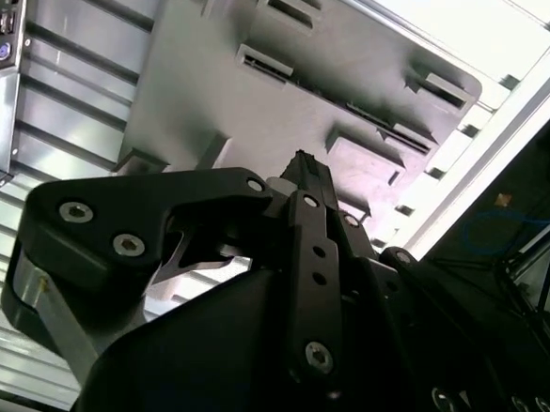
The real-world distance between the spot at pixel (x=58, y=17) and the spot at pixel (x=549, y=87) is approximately 33.8 centimetres.
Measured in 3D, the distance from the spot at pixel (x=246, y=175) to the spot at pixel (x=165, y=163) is 19.1 centimetres.
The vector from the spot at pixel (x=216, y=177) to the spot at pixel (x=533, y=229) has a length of 131.8 centimetres.
